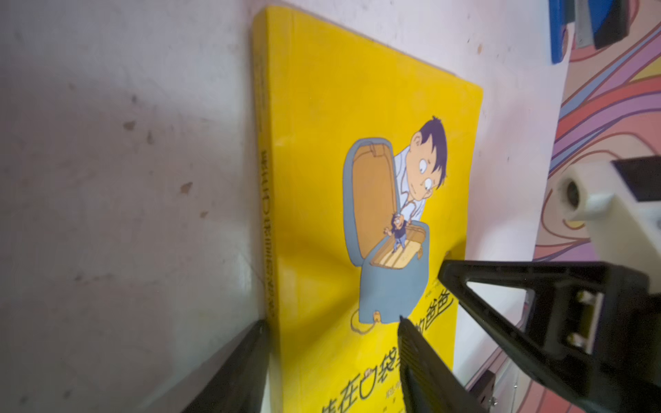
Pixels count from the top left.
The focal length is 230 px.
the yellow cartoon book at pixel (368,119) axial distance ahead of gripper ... 1.6 in
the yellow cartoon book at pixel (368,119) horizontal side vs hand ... Right
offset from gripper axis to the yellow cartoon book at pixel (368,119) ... 0.6 in to the right, 2.9 in up
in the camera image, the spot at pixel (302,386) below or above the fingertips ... Below
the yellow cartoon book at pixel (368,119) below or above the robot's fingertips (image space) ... Above
